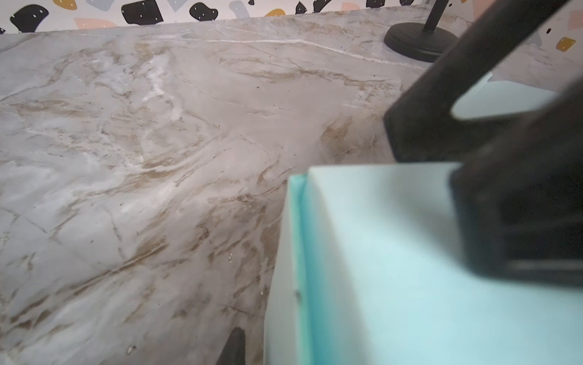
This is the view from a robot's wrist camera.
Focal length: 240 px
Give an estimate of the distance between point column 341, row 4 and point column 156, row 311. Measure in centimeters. approximately 63.9 cm
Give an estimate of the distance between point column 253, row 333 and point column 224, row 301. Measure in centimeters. approximately 2.2 cm
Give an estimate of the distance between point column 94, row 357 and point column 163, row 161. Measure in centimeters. approximately 12.8 cm
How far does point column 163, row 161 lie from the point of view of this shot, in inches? approximately 7.3 in
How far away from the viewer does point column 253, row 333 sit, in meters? approximately 0.117 m
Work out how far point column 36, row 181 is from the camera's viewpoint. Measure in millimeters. approximately 155 mm
